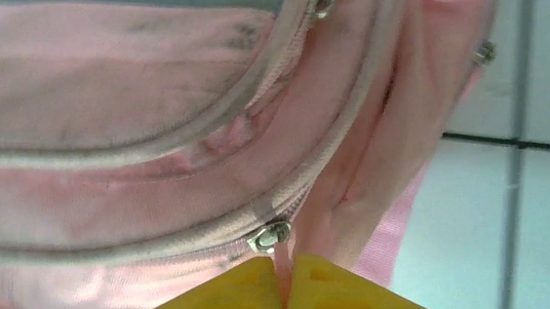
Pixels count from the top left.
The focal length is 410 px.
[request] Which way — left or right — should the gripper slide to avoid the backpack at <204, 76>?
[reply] Right.
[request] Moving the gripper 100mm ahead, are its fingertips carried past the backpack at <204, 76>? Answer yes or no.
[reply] Yes.
